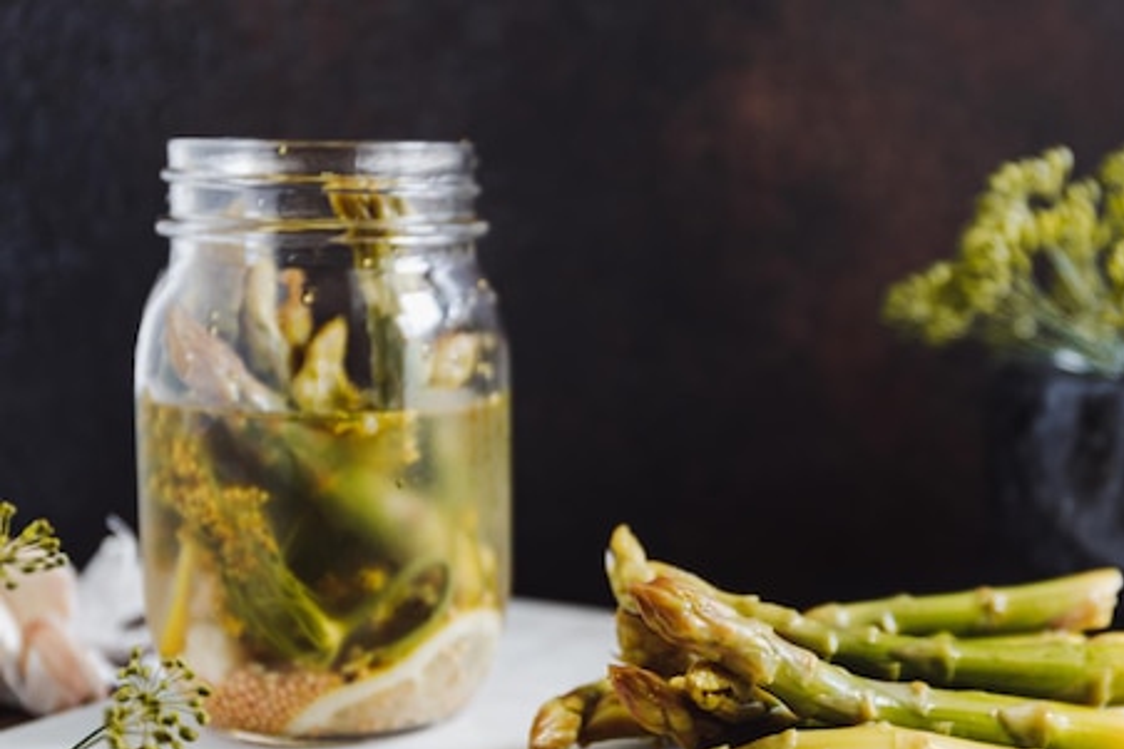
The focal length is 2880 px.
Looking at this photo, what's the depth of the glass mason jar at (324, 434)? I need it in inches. approximately 24.2 in
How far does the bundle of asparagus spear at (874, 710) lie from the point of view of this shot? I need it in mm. approximately 588 mm
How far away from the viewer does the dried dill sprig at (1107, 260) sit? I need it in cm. approximately 73.6 cm
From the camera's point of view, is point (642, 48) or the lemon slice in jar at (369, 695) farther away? point (642, 48)
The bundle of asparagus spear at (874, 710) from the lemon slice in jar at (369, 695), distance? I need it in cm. approximately 11.6 cm
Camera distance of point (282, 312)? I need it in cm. approximately 62.3 cm
